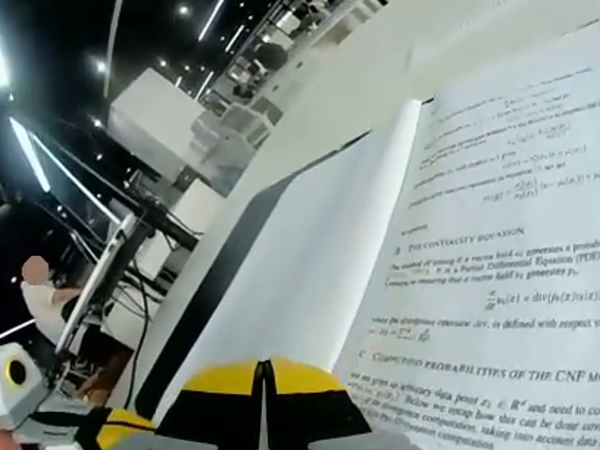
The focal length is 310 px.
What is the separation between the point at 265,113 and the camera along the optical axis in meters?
3.026

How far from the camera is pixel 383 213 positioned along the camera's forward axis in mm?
166

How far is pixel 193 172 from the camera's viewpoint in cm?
408.0

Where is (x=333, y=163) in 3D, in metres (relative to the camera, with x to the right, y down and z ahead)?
(0.032, -0.057, 0.286)

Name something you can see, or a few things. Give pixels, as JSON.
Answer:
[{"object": "printed page", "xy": [540, 250]}]

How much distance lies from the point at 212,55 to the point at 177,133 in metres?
1.564

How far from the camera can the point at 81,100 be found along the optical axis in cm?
324.1

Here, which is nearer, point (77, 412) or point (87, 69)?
point (77, 412)

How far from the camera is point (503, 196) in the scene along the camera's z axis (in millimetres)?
103

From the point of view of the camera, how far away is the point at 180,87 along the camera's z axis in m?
4.356

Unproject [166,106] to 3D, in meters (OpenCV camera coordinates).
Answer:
(-1.920, -1.773, 4.057)

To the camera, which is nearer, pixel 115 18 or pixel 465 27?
pixel 465 27

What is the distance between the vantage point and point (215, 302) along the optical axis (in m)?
0.308

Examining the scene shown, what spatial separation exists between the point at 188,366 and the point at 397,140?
0.831ft

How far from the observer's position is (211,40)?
14.030 ft

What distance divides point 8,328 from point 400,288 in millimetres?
6210

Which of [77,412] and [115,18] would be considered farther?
[115,18]

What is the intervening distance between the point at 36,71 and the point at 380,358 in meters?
3.918
